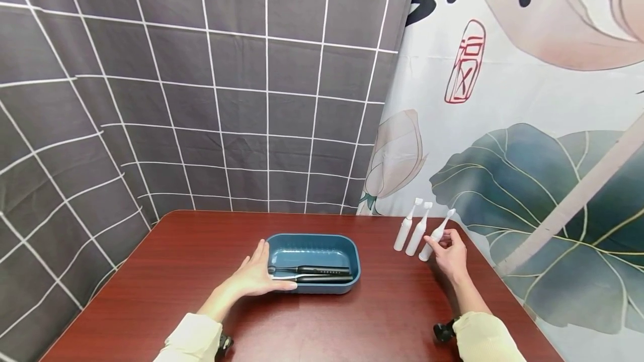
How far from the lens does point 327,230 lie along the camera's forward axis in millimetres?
784

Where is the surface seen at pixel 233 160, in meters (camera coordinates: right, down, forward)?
(-0.246, -0.066, 0.687)

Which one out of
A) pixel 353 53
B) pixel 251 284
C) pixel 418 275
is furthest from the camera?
pixel 418 275

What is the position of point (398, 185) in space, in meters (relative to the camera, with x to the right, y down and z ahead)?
(0.252, 0.015, 0.750)

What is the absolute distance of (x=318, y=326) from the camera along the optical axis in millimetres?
500

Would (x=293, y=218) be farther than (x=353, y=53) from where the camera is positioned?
Yes

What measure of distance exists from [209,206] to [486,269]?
2.807ft

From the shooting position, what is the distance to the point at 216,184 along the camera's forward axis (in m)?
0.730

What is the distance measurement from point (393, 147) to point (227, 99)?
0.470 metres

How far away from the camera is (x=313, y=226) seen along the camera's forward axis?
810 mm

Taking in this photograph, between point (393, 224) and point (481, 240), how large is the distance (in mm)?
259

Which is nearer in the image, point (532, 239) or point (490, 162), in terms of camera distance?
point (532, 239)

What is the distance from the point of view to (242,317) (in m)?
0.510

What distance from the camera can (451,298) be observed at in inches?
22.13

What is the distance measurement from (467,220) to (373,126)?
1.604ft

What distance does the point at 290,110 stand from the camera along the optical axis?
619 millimetres

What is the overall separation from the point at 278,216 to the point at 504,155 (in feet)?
2.321

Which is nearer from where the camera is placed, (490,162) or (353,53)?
(353,53)

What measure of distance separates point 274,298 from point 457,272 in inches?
16.44

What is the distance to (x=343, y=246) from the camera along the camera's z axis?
641 millimetres

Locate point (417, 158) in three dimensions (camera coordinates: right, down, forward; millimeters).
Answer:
(295, -75, 707)

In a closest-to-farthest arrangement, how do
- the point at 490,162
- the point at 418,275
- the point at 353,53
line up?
the point at 353,53 < the point at 418,275 < the point at 490,162

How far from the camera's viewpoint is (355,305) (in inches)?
21.68
